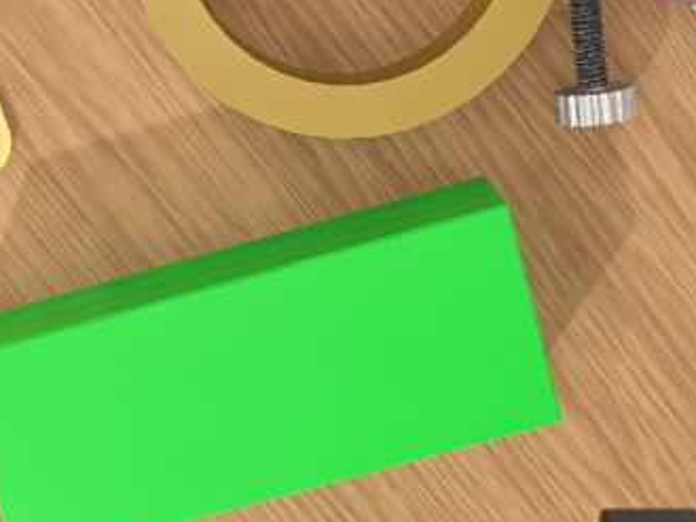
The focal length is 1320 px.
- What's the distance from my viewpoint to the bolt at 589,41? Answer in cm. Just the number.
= 31.5
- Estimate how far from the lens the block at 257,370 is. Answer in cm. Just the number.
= 30.9
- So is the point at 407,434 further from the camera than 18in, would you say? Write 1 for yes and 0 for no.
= 0
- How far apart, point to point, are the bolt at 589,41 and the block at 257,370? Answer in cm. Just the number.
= 11.0
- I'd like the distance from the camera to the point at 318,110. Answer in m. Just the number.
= 0.304
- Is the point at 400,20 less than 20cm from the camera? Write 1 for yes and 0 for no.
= 0
